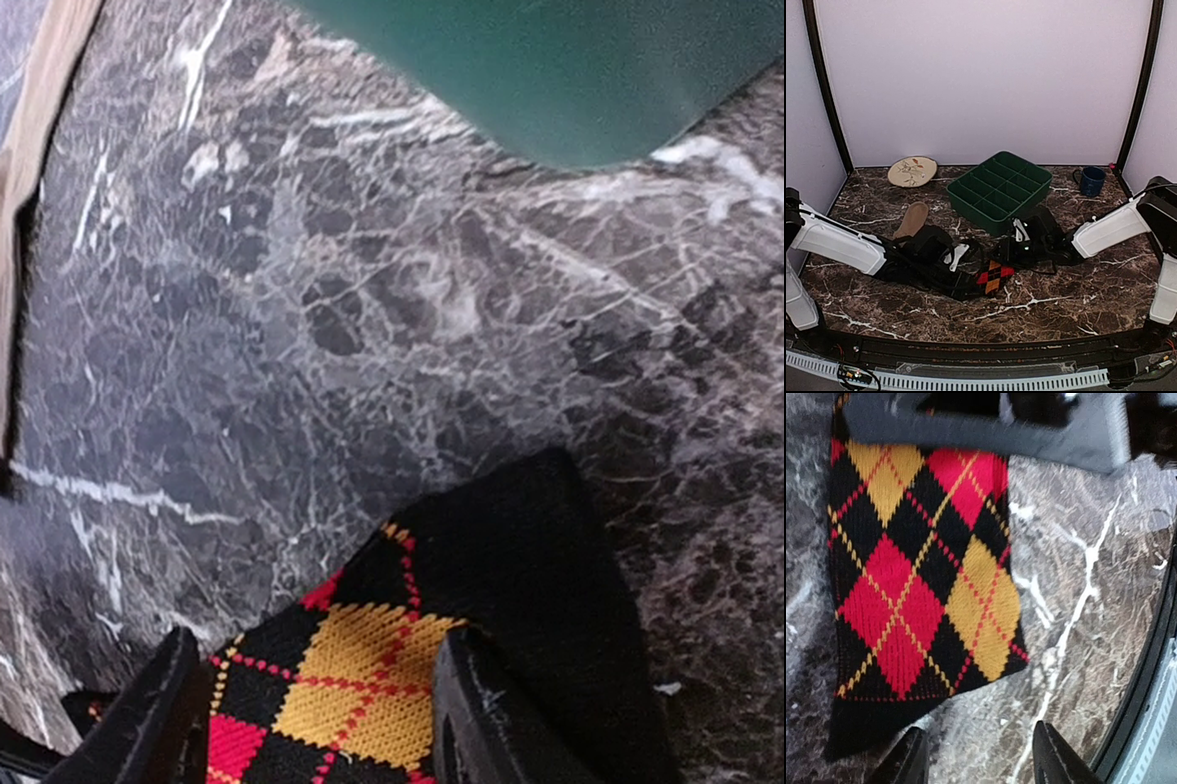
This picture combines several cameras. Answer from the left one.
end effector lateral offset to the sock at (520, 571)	Right 3.1 centimeters
